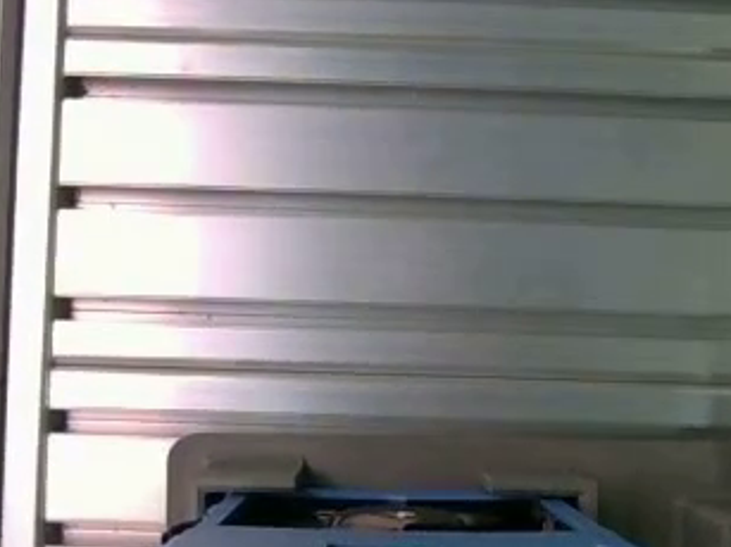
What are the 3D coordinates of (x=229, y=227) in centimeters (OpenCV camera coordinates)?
(-4.8, -1.6, 33.7)

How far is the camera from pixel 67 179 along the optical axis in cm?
33.9

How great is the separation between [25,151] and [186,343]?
90 mm

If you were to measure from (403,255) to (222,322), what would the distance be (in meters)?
0.068

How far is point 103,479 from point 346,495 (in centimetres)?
9.3

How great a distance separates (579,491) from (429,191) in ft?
0.384

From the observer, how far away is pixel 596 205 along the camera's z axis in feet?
1.106

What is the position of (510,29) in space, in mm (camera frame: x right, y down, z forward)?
(52, -87, 342)

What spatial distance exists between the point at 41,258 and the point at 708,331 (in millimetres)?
238

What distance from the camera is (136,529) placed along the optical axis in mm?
329

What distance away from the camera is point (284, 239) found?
337 millimetres

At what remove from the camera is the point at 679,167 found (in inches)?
13.30

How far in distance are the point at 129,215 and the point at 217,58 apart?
64 mm

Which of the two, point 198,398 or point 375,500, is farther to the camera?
point 198,398

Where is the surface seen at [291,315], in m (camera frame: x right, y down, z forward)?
(-0.026, 0.015, 0.336)

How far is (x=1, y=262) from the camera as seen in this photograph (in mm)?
339

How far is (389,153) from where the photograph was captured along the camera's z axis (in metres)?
0.339

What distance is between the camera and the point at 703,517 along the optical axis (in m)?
0.300

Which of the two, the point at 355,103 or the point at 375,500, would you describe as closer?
the point at 375,500

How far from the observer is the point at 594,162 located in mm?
338
